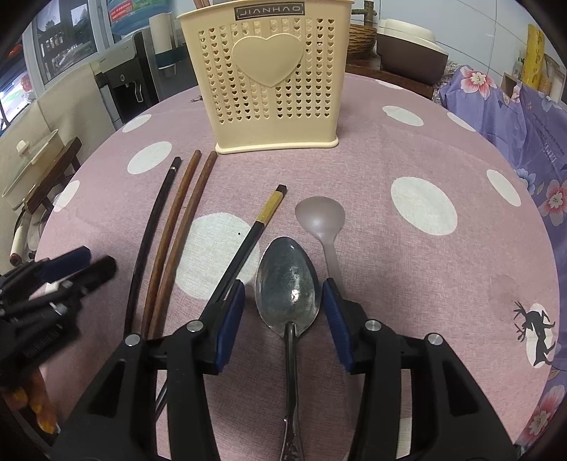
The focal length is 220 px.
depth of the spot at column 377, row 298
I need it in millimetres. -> 122
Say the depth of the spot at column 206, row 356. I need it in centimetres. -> 6.2
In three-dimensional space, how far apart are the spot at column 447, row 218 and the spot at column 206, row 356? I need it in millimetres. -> 202
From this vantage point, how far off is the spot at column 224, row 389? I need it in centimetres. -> 9.5
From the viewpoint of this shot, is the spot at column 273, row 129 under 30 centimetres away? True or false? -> True
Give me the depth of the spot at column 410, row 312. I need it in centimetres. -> 11.3
